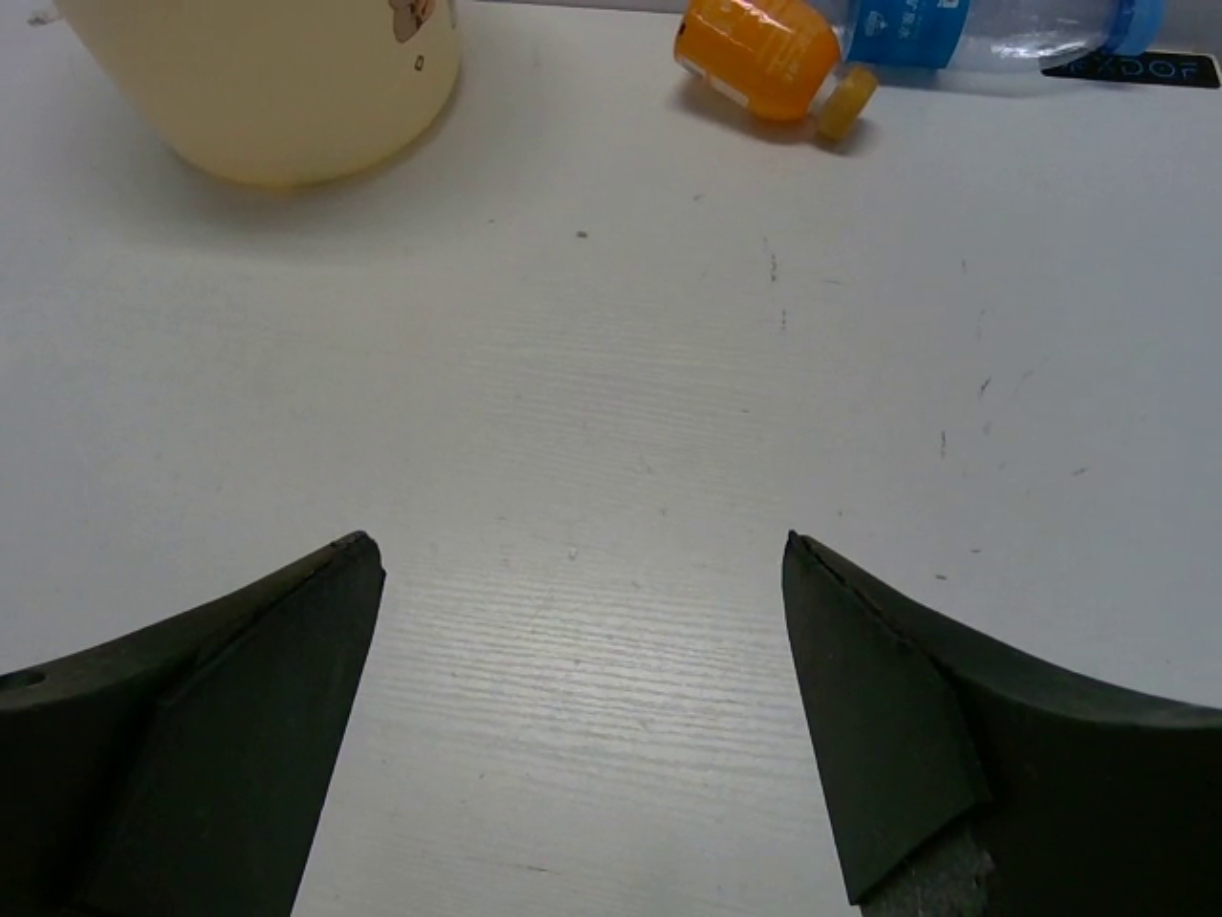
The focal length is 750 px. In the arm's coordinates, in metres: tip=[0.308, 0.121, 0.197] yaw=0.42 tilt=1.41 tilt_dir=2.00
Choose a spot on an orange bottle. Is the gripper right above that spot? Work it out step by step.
Orange bottle: pixel (766, 52)
Where the gripper would land: (619, 730)
Gap right in the image ≈ 0.087 m
Gap up in the image ≈ 0.361 m
Image right, in the arm's axes = (cos(yaw), sin(yaw)) = (cos(0.42), sin(0.42)) = (0.913, 0.408)
Image up, in the arm's axes = (-sin(yaw), cos(yaw)) = (-0.408, 0.913)
Move = gap right * image right + gap up * image up = 0.087 * (0.913, 0.408) + 0.361 * (-0.408, 0.913) = (-0.068, 0.365) m
Target = tip + move = (0.308, 0.121) + (-0.068, 0.365) = (0.240, 0.486) m
Length of the move = sqrt((-0.068)^2 + 0.365^2) = 0.371 m
Lined up (within 0.02 m)? 0.371 >= 0.02, so no
